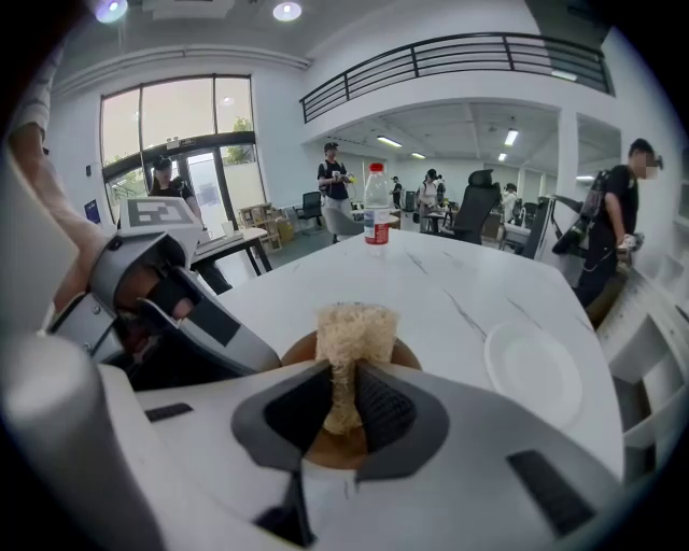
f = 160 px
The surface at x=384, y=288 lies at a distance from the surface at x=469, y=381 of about 20 centimetres.
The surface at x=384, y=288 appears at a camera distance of 29 centimetres.
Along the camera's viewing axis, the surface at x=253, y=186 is 329 centimetres out.
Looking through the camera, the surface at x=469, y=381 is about 13 centimetres away.
